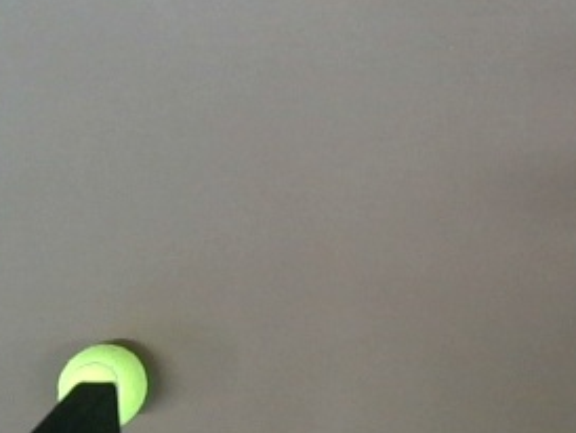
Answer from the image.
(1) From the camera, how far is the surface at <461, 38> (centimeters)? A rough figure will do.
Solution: 59 cm.
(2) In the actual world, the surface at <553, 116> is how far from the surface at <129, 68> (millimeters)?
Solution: 330 mm.
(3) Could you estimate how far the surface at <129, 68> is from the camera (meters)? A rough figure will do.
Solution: 0.65 m.
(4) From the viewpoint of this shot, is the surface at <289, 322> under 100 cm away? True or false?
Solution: True.
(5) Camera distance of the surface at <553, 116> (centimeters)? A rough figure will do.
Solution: 60 cm.
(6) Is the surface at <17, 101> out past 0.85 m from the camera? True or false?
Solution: False.
